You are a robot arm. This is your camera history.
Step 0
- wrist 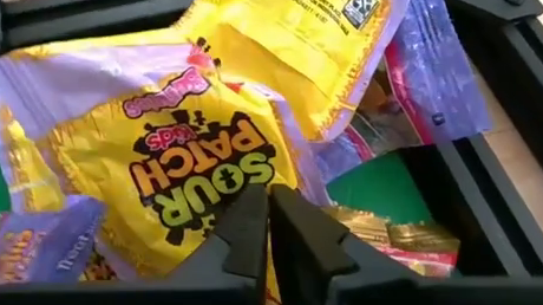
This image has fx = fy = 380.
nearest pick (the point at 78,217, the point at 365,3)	point at 78,217
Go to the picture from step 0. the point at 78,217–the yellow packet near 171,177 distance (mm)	27
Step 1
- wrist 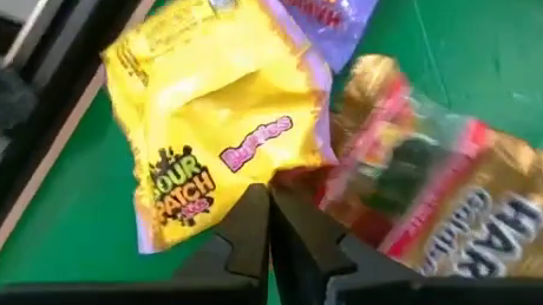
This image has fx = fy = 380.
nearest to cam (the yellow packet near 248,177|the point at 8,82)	yellow packet near 248,177
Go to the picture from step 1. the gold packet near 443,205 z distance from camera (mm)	110
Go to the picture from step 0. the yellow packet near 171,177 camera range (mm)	105
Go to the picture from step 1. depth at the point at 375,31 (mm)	124
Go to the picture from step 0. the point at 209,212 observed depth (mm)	105
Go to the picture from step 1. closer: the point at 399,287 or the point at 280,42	point at 399,287
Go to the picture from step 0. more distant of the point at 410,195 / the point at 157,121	point at 410,195
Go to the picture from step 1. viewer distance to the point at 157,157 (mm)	111
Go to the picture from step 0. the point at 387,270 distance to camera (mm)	64
